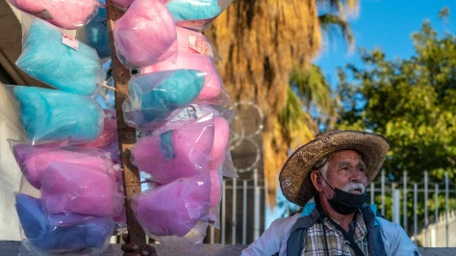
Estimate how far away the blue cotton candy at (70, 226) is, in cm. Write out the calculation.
Endpoints: (15, 204), (112, 233)
Physical size: about 37.0 cm
Apparent size = sqrt((112 - 15)^2 + (233 - 204)^2) = 101 px
Focal length: about 780 px
Distance from the camera = focal length * physical size / apparent size = 780 * 37.0 / 101 = 285.7 cm
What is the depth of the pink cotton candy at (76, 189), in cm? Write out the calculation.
Endpoints: (41, 186), (122, 194)
Physical size: about 29.2 cm
Apparent size = sqrt((122 - 41)^2 + (194 - 186)^2) = 81 px
Distance from the camera = focal length * physical size / apparent size = 780 * 29.2 / 81 = 281.2 cm
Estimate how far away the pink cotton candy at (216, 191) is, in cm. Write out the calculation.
Endpoints: (216, 169), (216, 208)
Physical size: about 15.6 cm
Apparent size = 208 - 169 = 39 px
Distance from the camera = focal length * physical size / apparent size = 780 * 15.6 / 39 = 312.0 cm
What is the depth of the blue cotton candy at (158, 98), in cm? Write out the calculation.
Endpoints: (123, 104), (199, 94)
Physical size: about 27.9 cm
Apparent size = sqrt((199 - 123)^2 + (104 - 94)^2) = 77 px
Distance from the camera = focal length * physical size / apparent size = 780 * 27.9 / 77 = 282.6 cm
